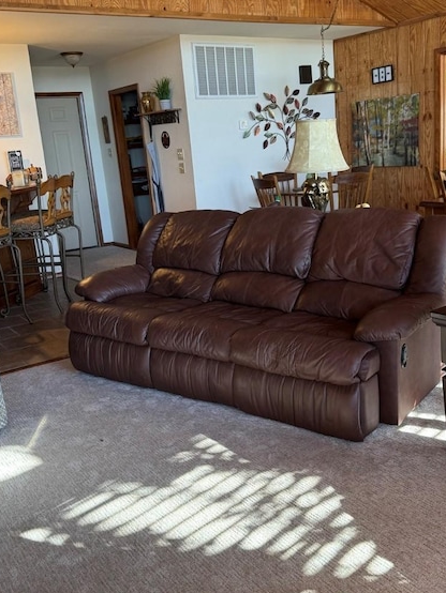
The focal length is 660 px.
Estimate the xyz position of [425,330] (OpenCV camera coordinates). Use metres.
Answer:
(0.99, 0.17, 3.17)

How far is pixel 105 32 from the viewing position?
6302 mm

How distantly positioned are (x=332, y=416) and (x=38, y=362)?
2.35 m

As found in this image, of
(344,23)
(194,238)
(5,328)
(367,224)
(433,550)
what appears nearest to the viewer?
(433,550)

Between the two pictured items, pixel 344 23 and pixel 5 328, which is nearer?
pixel 5 328

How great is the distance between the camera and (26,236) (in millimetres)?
5624

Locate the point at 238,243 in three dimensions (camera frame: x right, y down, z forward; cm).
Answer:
(10, -33, 403)

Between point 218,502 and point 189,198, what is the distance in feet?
16.3

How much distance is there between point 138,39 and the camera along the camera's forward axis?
681cm

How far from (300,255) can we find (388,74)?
14.2 ft

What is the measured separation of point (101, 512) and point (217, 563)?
598mm

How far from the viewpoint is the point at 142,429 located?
3.30 metres

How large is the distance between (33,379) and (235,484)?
76.7 inches

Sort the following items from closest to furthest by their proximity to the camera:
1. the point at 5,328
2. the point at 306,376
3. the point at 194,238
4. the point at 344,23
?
the point at 306,376 < the point at 194,238 < the point at 5,328 < the point at 344,23

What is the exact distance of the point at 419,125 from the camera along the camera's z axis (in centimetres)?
695

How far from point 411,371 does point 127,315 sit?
1.64 metres

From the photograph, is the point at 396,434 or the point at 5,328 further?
the point at 5,328

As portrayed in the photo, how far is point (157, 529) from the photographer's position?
2449 millimetres

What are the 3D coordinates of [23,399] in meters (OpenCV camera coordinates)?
(-1.14, 0.59, 3.86)

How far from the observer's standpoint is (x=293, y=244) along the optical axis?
376 cm

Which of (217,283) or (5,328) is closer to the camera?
(217,283)

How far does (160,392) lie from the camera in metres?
3.77

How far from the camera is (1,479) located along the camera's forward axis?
2.97 metres
